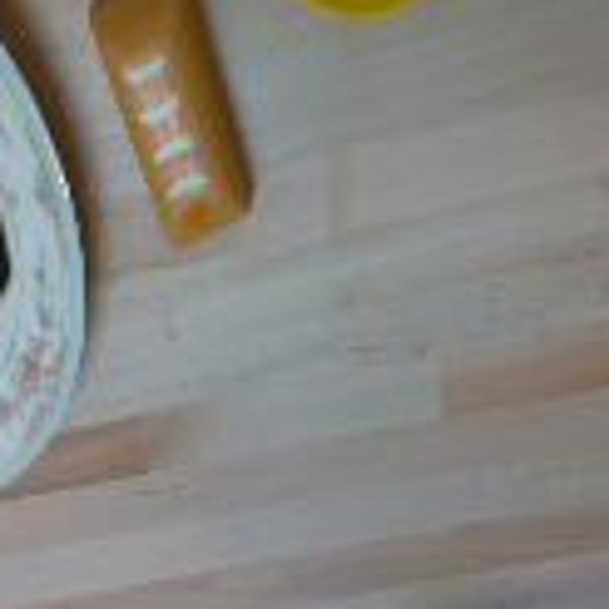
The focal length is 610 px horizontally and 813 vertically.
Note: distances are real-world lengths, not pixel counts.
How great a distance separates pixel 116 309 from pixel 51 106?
0.282 ft

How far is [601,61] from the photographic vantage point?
0.301 meters

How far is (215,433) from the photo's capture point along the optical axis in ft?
1.207

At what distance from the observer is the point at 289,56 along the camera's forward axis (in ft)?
0.980

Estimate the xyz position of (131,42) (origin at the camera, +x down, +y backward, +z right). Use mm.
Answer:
(-89, -278, -78)

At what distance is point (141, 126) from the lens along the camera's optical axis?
28.8 cm

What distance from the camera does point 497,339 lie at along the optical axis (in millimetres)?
348

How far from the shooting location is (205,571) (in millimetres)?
402

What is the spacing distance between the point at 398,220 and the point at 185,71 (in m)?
0.123

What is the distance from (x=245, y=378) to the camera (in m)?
0.356

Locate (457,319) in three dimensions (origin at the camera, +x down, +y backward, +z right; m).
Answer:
(0.006, -0.345, 0.086)

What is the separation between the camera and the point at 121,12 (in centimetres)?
27.7

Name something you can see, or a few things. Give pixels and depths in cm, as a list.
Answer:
- large white patterned plate (27,284): 32.2 cm
- orange-yellow block (170,116): 28.6 cm

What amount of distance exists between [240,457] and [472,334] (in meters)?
0.149

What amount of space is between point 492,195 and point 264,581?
9.22 inches
